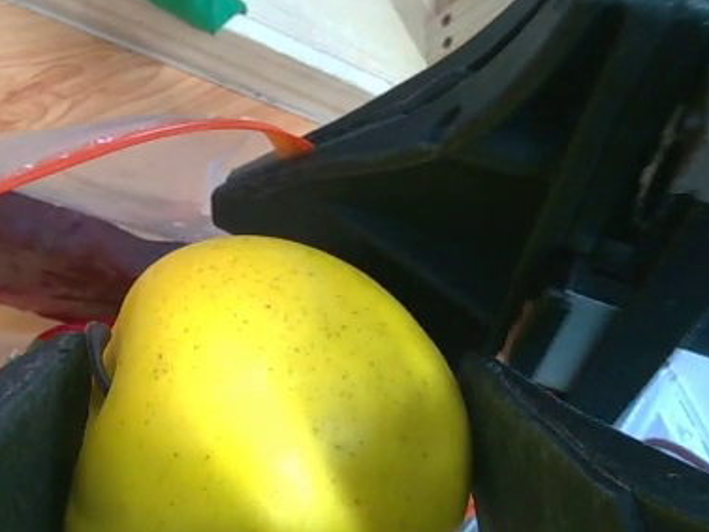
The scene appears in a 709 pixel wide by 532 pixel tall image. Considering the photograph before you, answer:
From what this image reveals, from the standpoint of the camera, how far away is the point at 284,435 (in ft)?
0.362

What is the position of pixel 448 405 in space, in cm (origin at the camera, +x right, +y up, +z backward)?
(1.6, -2.4, -12.9)

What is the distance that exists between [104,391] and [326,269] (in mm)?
46

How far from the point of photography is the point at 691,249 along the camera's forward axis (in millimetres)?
105

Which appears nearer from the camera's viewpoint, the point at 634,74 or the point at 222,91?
the point at 634,74

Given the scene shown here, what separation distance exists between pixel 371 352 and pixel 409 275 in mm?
44

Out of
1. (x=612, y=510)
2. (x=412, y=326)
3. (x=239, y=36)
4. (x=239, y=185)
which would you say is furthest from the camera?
(x=239, y=36)

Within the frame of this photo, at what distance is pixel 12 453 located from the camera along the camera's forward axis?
10.0 cm

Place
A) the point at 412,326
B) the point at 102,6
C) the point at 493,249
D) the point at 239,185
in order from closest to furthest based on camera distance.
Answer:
1. the point at 412,326
2. the point at 493,249
3. the point at 239,185
4. the point at 102,6

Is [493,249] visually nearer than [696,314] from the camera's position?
No

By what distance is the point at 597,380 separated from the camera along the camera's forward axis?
0.136m

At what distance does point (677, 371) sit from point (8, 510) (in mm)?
759

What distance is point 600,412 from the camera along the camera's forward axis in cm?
14.1

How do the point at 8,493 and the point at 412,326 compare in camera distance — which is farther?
the point at 412,326

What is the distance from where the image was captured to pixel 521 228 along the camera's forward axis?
0.148m

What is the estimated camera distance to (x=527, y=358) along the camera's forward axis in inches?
5.47

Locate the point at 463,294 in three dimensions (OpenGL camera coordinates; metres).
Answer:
(0.022, -0.006, -0.156)

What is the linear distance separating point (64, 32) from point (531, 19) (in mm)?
366

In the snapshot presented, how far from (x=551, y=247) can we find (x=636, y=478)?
5.1 centimetres

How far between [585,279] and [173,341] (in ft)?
0.224

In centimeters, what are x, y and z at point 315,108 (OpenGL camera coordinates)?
(-2.9, 11.1, -51.8)

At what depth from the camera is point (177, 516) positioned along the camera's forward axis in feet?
0.352

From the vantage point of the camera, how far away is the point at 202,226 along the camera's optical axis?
9.18 inches
